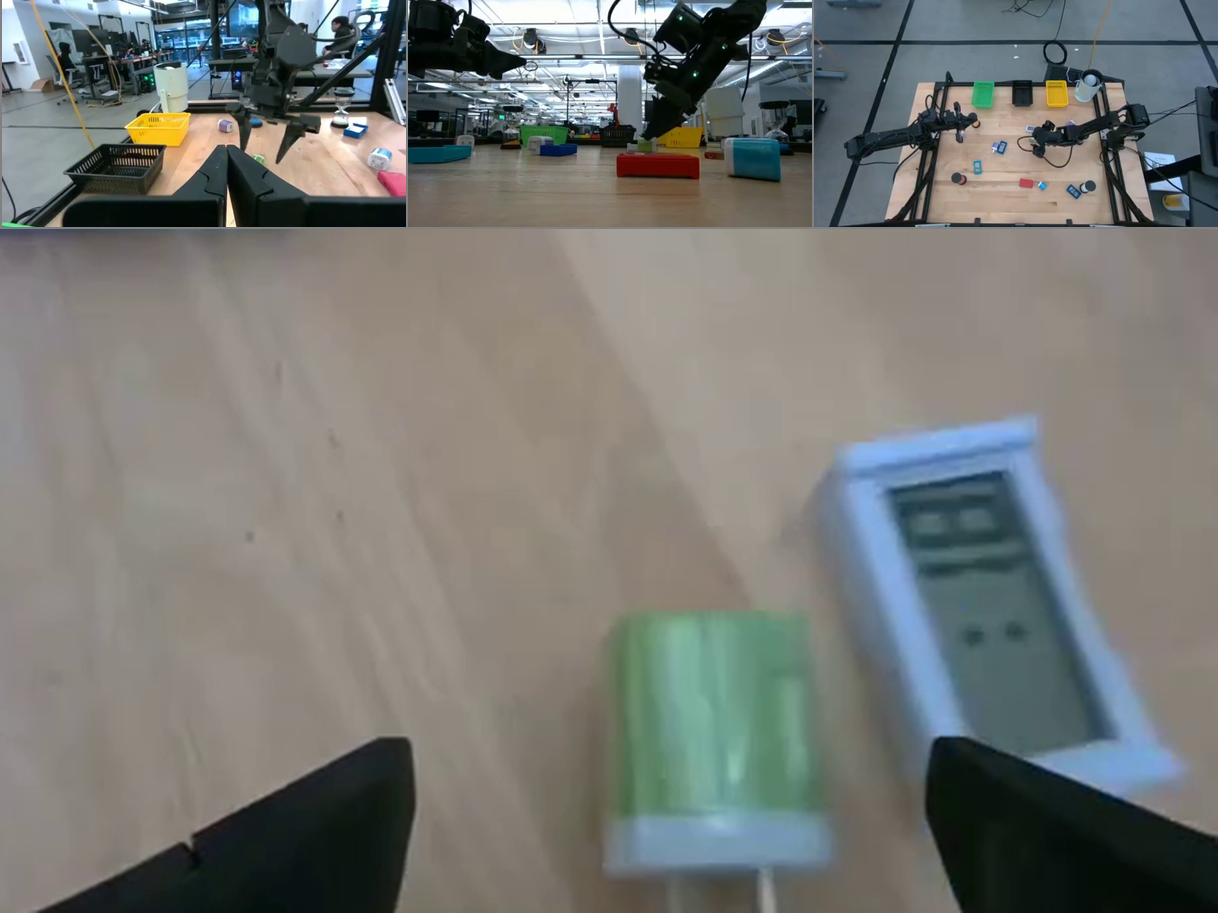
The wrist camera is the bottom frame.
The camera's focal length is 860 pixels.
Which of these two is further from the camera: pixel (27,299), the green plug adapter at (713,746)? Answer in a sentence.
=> Pixel (27,299) is farther.
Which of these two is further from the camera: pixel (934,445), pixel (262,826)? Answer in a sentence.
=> Pixel (934,445) is farther.
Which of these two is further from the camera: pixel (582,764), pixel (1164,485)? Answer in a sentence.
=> Pixel (1164,485) is farther.
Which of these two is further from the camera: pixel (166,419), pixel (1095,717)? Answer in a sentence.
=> Pixel (166,419) is farther.
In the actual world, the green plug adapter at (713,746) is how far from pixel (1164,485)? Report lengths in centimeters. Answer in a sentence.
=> It's about 11.0 centimeters.
